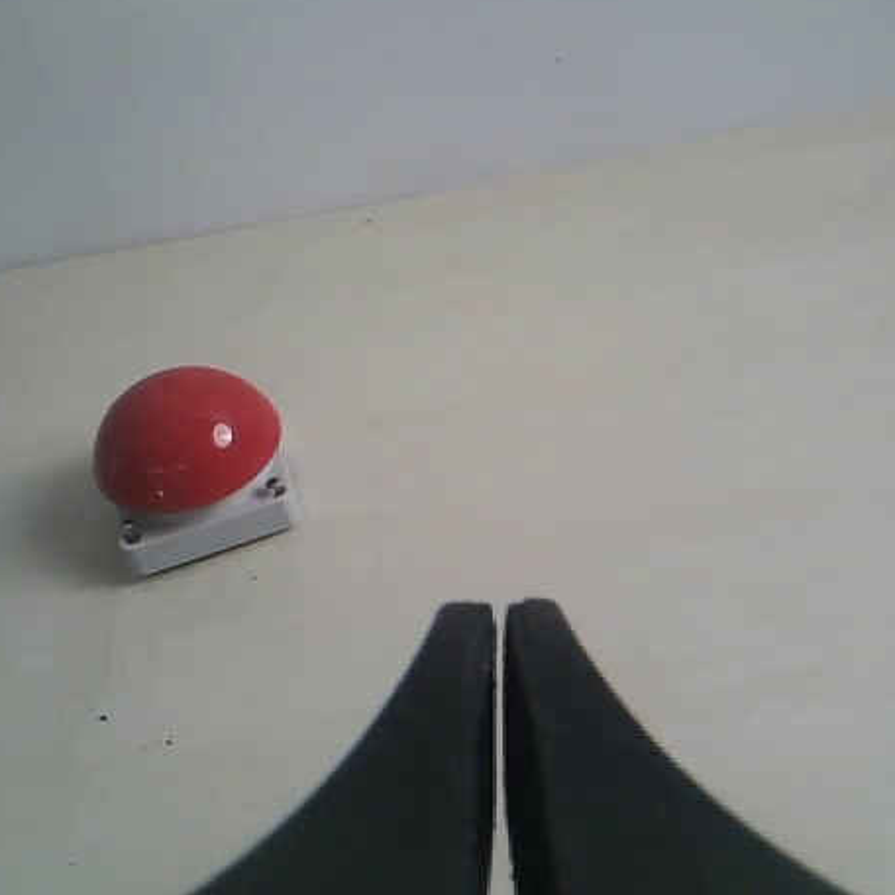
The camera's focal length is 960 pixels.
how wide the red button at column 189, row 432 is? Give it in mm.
Approximately 83 millimeters.
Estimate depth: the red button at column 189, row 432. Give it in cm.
Looks like 44.5 centimeters.
